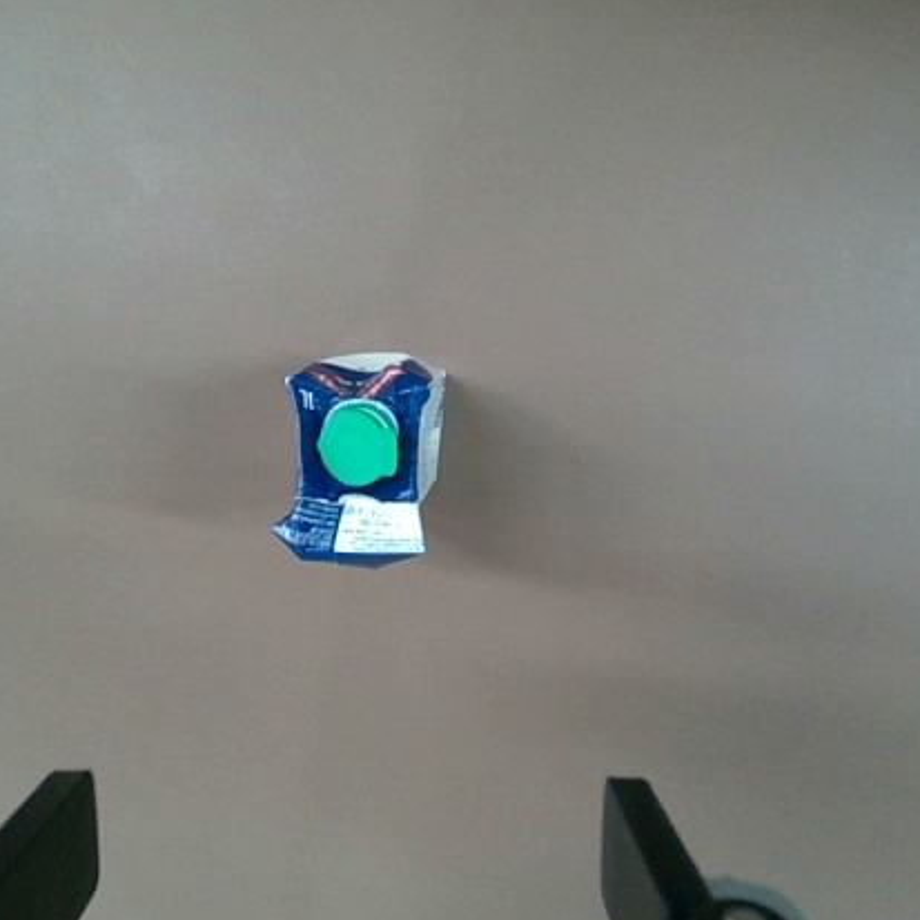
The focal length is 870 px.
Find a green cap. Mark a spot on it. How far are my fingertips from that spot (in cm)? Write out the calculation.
Where the fingertips would meet: at (358, 798), depth ≈ 16.4 cm
Green cap: at (357, 442), depth ≈ 33.6 cm
Ahead = object depth - fingertip depth = 33.6 - 16.4 = 17.2 cm
Right of the fingertips ≈ -1.2 cm
Down from the fingertips ≈ -7.6 cm
Straight-line distance = √(ahead² + right² + down²) = √(17.2² + (-1.2)² + (-7.6)²) = 18.8 cm
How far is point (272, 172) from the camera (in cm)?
51.2
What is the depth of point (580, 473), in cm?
53.5
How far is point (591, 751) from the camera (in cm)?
56.8
